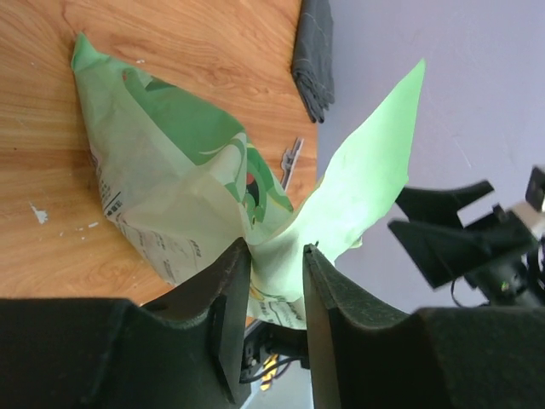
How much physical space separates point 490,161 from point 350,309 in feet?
2.479

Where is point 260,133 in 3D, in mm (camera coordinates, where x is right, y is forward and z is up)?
(-28, 521, 116)

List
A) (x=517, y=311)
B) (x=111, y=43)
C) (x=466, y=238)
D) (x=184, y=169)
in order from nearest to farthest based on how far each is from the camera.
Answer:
(x=517, y=311) → (x=184, y=169) → (x=111, y=43) → (x=466, y=238)

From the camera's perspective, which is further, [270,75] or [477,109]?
[477,109]

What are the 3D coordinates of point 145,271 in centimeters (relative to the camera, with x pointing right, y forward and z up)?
(-13.0, 32.4, -6.2)

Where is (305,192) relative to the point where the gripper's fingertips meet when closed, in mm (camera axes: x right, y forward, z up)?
(61, 582, 52)

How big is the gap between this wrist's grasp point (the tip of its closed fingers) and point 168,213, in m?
0.077

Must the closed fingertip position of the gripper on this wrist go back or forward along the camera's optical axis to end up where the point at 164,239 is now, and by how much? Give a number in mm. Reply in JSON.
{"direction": "forward", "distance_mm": 64}

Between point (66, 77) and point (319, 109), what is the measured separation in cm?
55.8

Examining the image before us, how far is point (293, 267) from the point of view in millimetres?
153

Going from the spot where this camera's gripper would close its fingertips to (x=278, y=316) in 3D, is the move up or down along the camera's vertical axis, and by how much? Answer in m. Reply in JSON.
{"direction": "down", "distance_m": 0.042}

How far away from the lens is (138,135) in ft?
0.694

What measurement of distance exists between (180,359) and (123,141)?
195mm

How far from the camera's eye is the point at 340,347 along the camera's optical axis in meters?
0.062

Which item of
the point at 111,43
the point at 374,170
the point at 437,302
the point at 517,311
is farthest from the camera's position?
the point at 437,302

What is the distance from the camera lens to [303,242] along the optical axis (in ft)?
0.497

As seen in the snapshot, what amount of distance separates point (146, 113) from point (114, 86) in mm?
40

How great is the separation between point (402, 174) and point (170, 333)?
172 millimetres

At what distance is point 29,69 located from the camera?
0.218 metres

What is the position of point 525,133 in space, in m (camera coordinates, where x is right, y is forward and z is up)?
(0.496, 0.657, 0.148)

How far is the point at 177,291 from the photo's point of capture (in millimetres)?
87

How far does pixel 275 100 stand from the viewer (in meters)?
0.561

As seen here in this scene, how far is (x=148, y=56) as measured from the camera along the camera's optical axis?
1.012ft

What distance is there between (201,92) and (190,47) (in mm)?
48

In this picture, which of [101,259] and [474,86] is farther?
[474,86]

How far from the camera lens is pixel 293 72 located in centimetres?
61.0

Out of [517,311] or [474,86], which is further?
[474,86]
